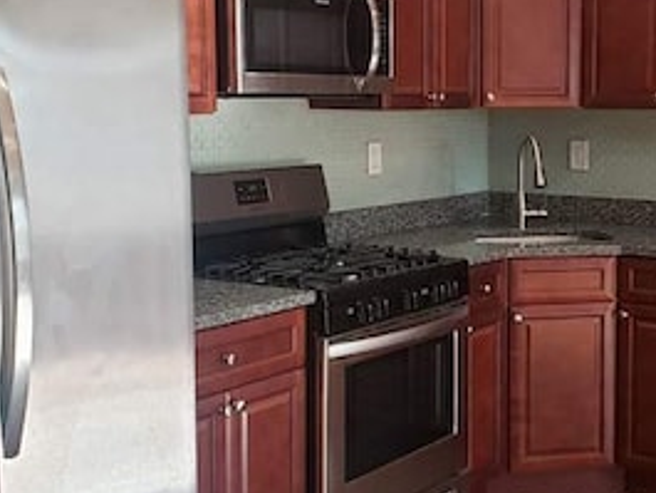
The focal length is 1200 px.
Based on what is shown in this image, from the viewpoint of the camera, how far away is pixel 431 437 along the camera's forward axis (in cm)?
357

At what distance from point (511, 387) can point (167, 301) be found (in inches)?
71.1

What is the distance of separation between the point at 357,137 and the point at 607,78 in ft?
3.12

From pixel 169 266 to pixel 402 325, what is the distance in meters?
1.01

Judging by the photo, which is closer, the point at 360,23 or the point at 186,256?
the point at 186,256

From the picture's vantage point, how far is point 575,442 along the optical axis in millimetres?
4084

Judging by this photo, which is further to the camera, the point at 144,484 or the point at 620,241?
the point at 620,241

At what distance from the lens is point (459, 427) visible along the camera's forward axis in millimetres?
3674

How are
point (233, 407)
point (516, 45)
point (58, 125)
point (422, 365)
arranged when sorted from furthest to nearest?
1. point (516, 45)
2. point (422, 365)
3. point (233, 407)
4. point (58, 125)

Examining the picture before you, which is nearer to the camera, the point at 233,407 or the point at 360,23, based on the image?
the point at 233,407

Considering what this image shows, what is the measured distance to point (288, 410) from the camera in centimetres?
309

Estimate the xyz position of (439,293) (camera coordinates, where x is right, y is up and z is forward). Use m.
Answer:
(0.33, -0.14, 3.48)

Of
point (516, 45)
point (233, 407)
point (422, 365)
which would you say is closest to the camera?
point (233, 407)

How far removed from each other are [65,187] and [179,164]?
28cm

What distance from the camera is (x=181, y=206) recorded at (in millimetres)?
2527

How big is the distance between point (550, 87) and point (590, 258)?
2.33 feet

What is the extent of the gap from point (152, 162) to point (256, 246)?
126 cm

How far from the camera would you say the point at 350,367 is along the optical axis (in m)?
3.20

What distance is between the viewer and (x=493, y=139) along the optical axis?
492cm

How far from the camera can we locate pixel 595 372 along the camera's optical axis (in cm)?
405

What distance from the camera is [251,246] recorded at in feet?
12.0

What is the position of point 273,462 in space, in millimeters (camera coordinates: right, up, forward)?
(-133, -541, 3060)

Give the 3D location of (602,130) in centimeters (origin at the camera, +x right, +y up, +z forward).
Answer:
(109, 46, 467)
